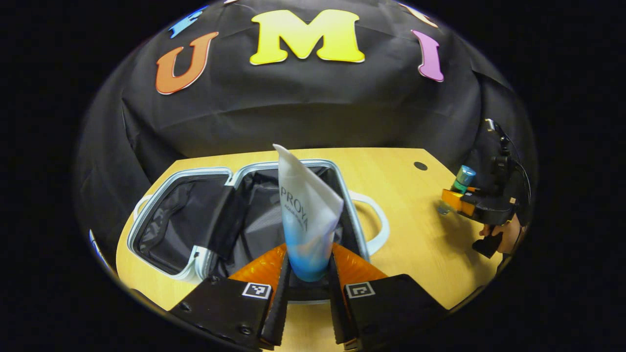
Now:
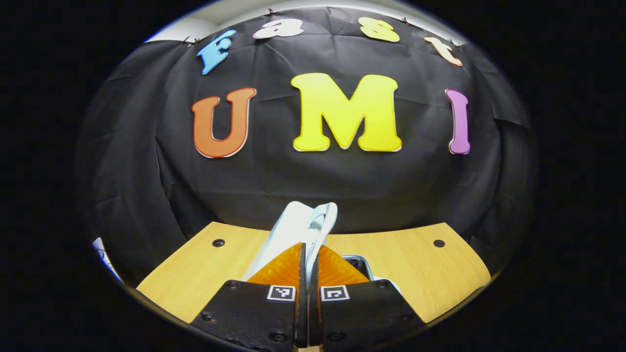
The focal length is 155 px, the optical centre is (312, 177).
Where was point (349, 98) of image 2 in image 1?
[308, 23]
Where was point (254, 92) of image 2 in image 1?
[216, 33]
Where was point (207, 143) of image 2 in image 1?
[167, 82]
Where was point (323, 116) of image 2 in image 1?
[280, 37]
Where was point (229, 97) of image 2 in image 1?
[192, 43]
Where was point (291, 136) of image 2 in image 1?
[248, 56]
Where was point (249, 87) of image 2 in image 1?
[212, 32]
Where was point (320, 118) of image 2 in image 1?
[278, 38]
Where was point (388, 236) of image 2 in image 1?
[359, 152]
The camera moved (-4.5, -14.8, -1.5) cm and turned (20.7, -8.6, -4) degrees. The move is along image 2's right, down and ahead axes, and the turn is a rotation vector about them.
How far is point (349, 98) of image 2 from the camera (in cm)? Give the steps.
Match in image 1: (308, 23)
Lens distortion: too large to triangulate
Estimated depth ≈ 39.3 cm
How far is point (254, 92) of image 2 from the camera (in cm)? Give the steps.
Match in image 1: (216, 33)
Lens distortion: too large to triangulate
Estimated depth ≈ 41.8 cm
